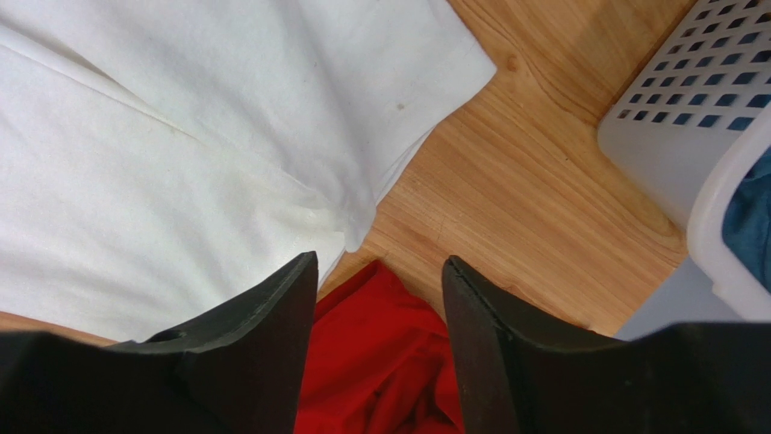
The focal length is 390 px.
Q1. If a spotlight crossed the photo starting at the right edge, would it light the basket seen at <683, 134> after or before lighting the centre?
A1. Before.

Q2. A hand reaching in from which edge of the photo is less likely to knock the white cloth seen at <218, 122>, left or right?
A2. Right.

